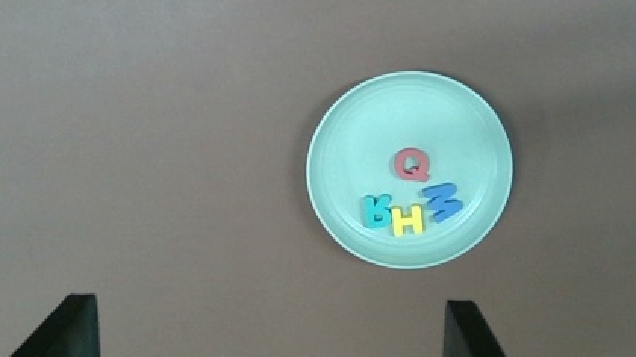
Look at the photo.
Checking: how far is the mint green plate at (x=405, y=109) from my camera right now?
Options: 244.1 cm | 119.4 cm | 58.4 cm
58.4 cm
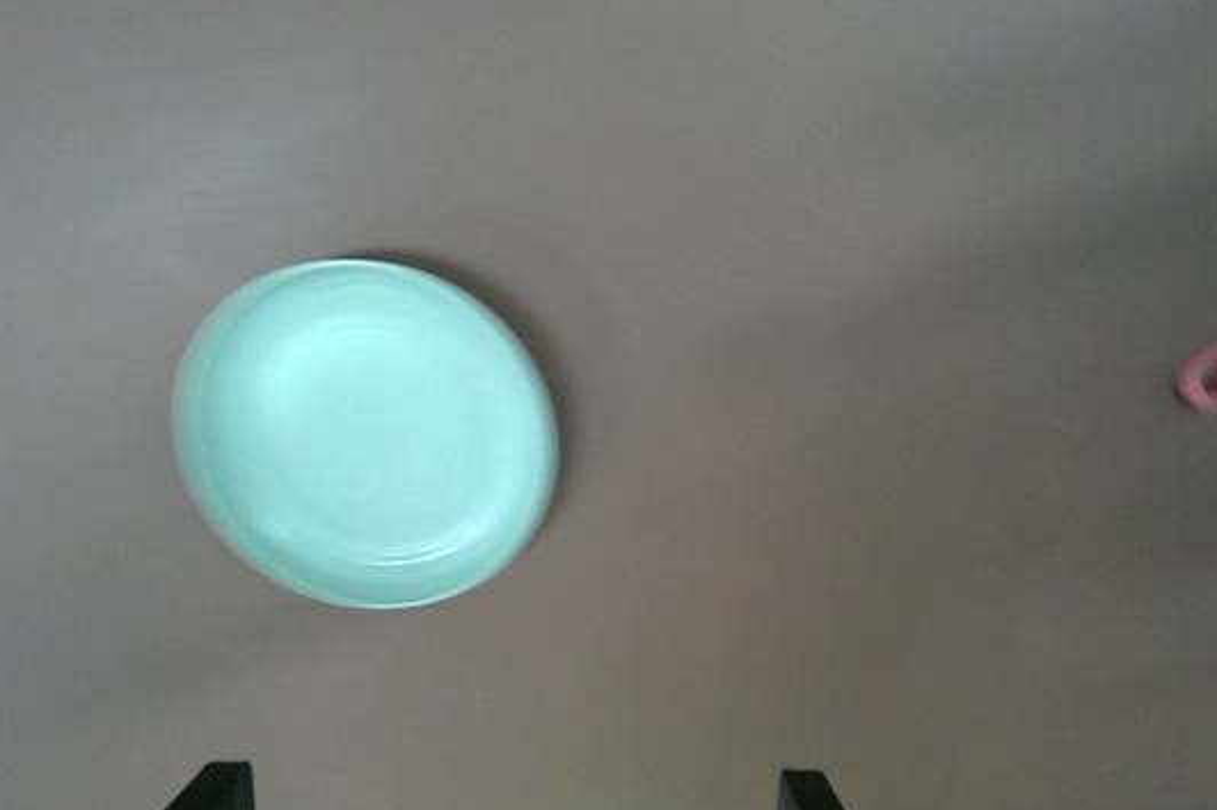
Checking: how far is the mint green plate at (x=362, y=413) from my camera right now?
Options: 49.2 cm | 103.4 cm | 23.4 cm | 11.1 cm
49.2 cm
